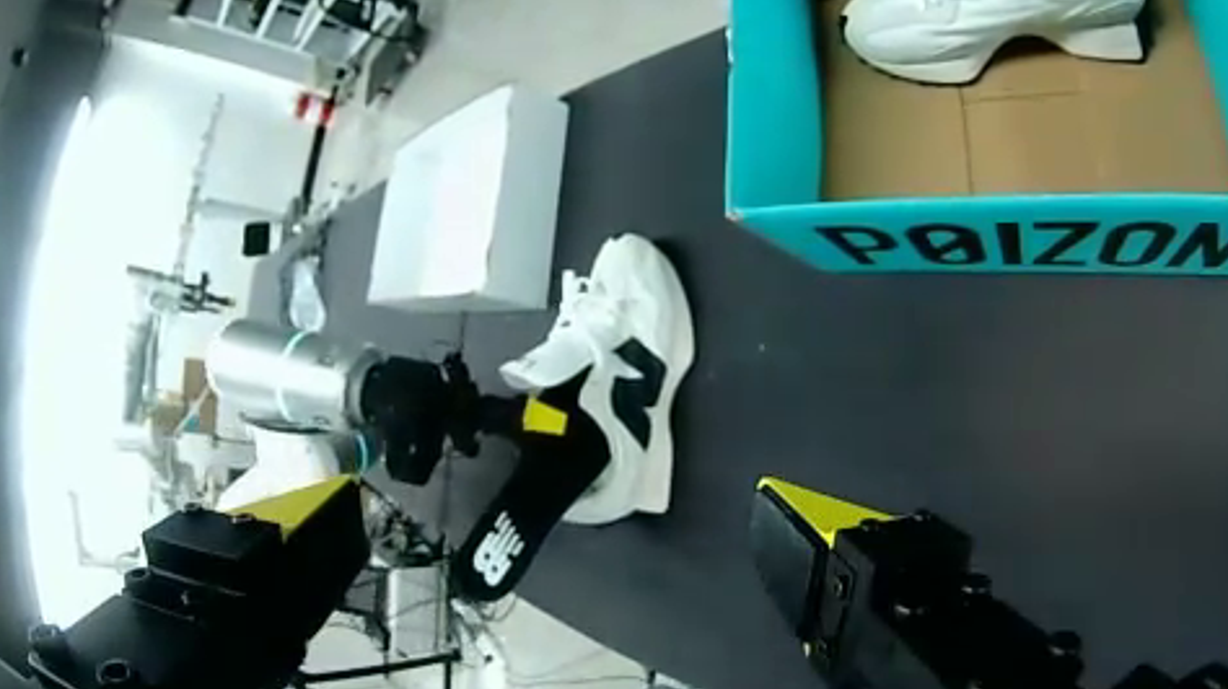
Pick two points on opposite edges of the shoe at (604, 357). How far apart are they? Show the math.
True size: about 25.0 cm
Opposite edges: (567, 273), (668, 503)
Apparent size = sqrt((668 - 567)^2 + (503 - 273)^2) = 251 px
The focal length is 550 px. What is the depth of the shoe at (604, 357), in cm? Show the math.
Depth = focal length * true size / apparent size = 550 * 25.0 / 251 = 54.8 cm
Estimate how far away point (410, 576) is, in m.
1.87
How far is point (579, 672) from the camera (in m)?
1.50
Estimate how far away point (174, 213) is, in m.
3.82
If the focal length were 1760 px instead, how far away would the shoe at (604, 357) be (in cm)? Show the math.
Depth = focal length * true size / apparent size = 1760 * 25.0 / 251 = 175.3 cm
